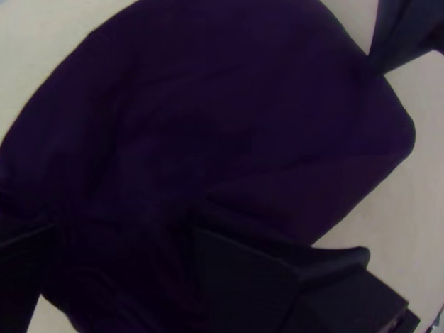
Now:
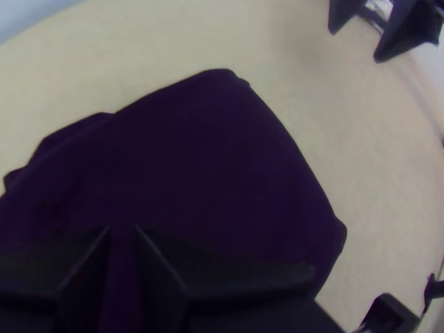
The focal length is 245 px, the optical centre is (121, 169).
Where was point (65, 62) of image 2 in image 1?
out of view
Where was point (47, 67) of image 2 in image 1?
out of view
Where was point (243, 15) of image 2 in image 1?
out of view
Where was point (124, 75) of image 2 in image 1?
out of view
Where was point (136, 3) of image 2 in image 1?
out of view
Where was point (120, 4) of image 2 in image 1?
out of view
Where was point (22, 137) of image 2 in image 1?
[61, 50]
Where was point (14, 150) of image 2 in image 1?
[53, 64]
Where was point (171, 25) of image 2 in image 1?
out of view
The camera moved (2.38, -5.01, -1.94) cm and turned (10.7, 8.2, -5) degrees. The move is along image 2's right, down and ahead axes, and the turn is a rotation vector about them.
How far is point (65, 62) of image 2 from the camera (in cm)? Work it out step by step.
Match in image 1: out of view, so can't triangulate
Depth ~ 28.8 cm
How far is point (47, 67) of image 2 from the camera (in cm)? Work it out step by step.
Match in image 1: out of view, so can't triangulate
Depth ~ 29.1 cm
